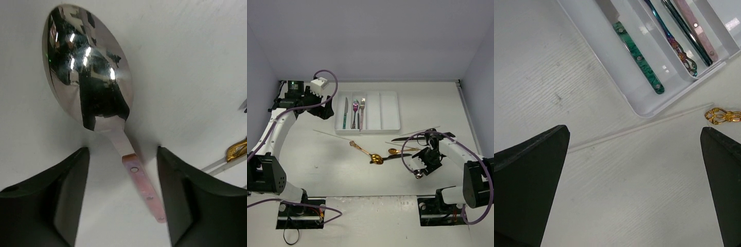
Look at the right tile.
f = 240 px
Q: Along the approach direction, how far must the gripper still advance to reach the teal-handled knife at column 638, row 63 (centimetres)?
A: 17.0 cm.
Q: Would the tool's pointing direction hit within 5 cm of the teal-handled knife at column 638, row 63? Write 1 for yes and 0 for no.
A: 0
